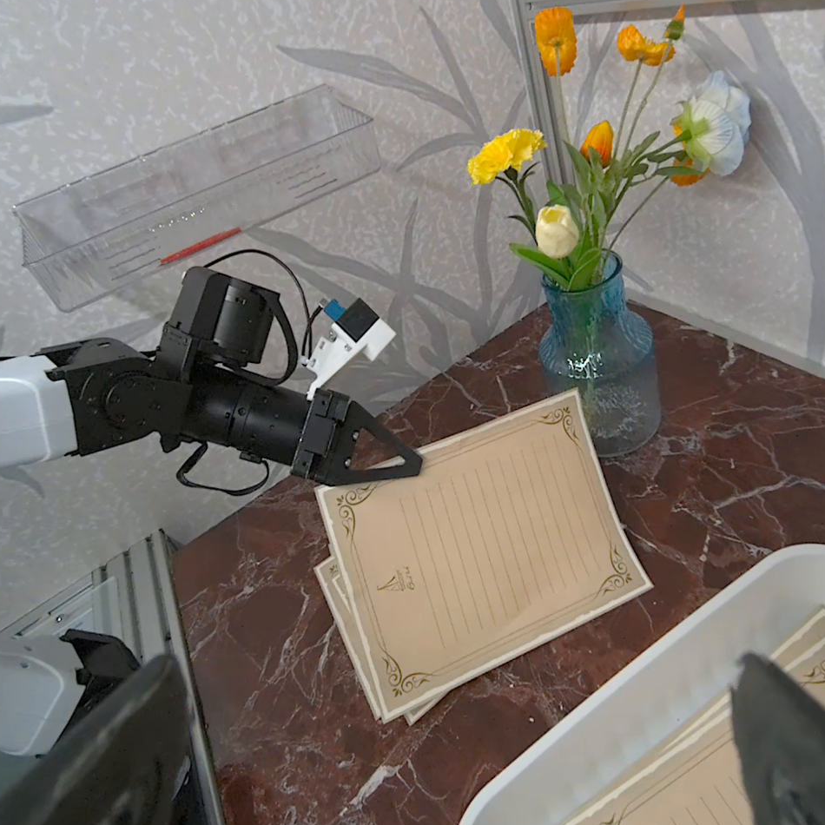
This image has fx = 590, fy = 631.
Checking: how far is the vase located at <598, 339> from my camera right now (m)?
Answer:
Approximately 0.595 metres.
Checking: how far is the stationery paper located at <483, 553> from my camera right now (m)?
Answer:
Approximately 0.525 metres.
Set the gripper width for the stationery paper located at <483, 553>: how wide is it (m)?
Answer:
About 0.247 metres.
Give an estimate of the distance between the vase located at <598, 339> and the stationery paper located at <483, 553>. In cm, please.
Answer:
I'd say 22.7 centimetres.
